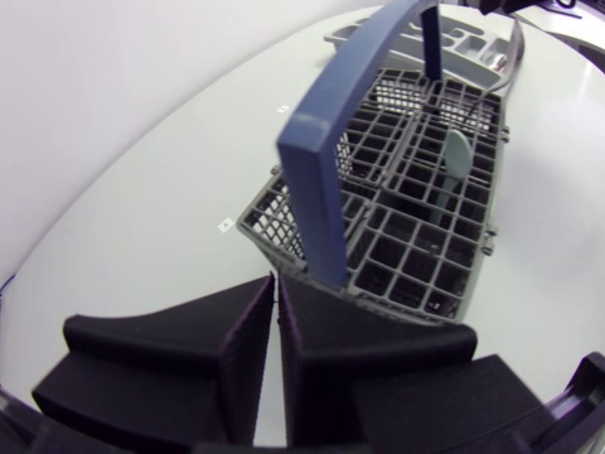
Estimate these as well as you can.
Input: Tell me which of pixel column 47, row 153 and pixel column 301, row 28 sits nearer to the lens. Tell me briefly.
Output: It's pixel column 47, row 153.
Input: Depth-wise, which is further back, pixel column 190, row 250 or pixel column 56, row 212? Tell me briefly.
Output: I think pixel column 56, row 212.
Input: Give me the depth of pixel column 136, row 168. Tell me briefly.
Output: It's about 471 mm away.
